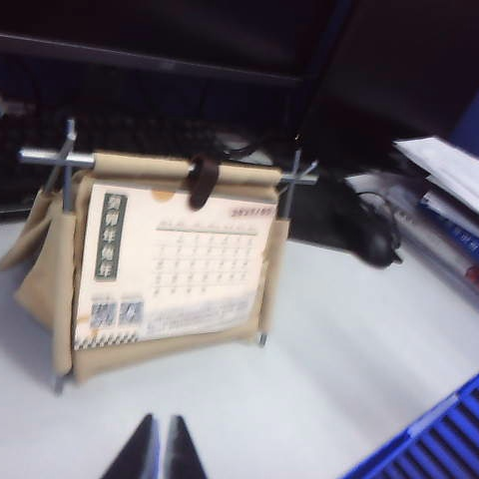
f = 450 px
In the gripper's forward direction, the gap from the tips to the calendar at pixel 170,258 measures 0.221m.
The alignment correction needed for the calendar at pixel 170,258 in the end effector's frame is 0.021m left and 0.094m down.
